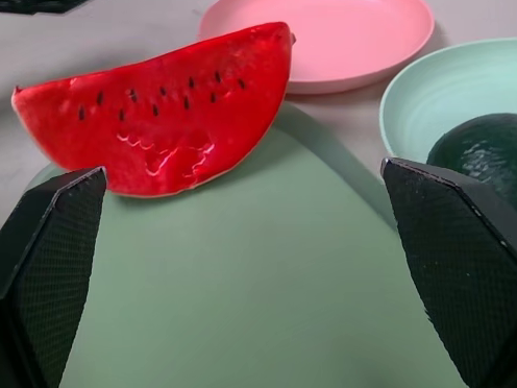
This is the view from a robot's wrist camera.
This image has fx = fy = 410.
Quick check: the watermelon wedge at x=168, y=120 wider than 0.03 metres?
yes
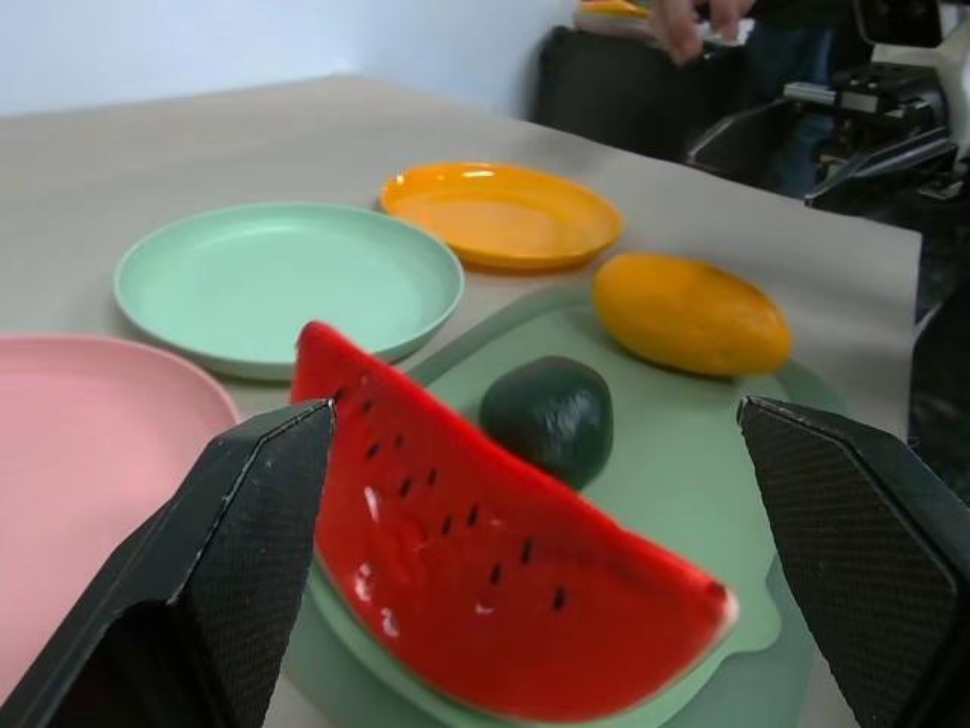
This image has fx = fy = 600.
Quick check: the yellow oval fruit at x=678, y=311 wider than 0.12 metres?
no
